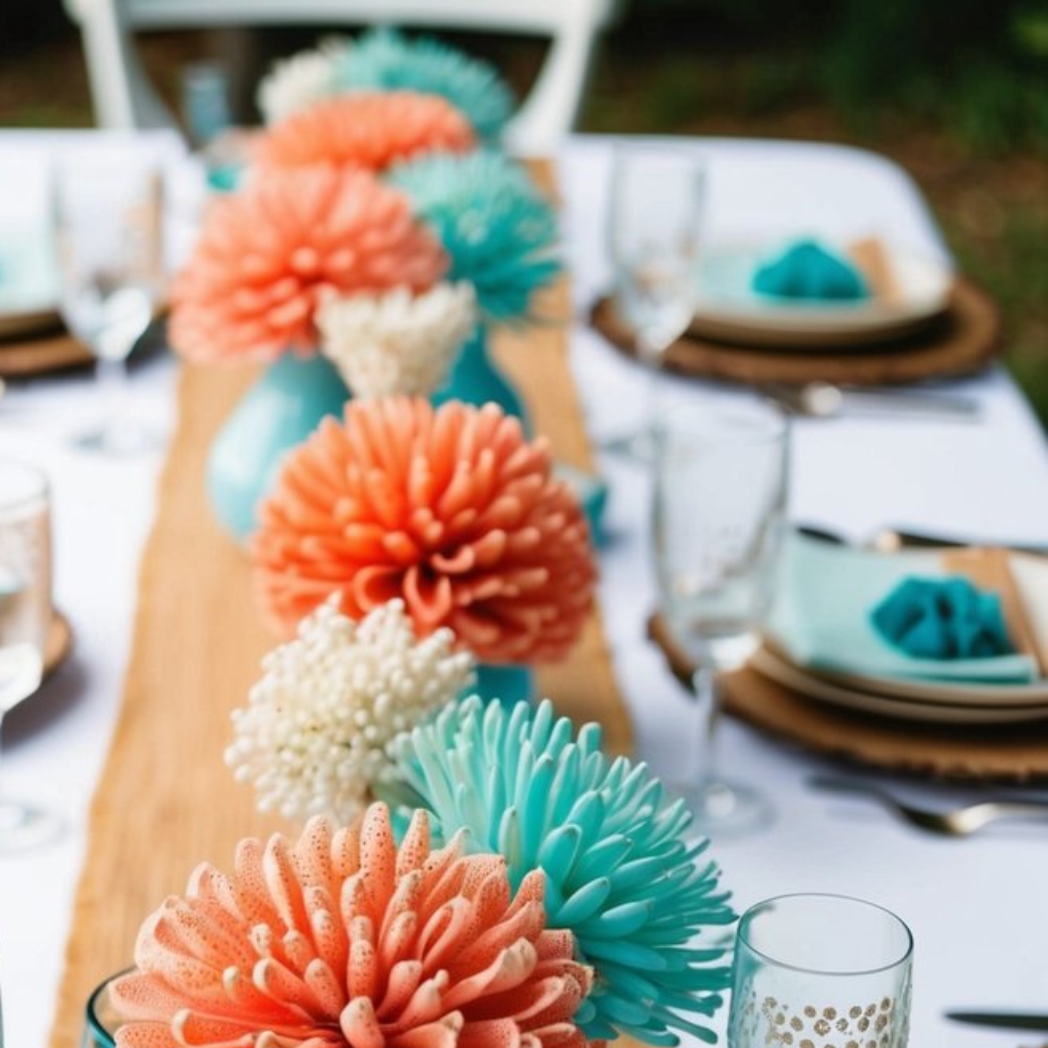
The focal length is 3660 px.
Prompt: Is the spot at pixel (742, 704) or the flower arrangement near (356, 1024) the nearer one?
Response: flower arrangement near (356, 1024)

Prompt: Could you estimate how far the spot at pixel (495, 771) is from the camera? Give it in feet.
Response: 4.0

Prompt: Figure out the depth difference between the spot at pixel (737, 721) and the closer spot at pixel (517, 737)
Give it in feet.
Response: 1.9

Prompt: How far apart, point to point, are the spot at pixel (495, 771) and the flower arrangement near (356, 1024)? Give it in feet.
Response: 0.4

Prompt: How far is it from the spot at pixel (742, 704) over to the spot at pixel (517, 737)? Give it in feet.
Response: 2.0

